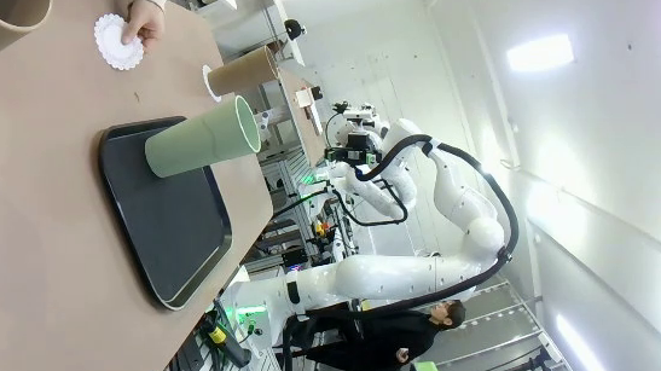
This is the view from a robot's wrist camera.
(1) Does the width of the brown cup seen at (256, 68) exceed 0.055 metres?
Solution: yes
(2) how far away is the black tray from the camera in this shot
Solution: roughly 0.665 metres
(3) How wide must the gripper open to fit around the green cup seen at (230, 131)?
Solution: roughly 0.071 metres
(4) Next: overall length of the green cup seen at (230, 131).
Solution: roughly 0.169 metres
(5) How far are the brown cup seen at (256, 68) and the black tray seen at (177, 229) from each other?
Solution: roughly 0.484 metres
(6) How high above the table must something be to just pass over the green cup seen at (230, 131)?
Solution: roughly 0.163 metres
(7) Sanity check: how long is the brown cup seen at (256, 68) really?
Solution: roughly 0.163 metres
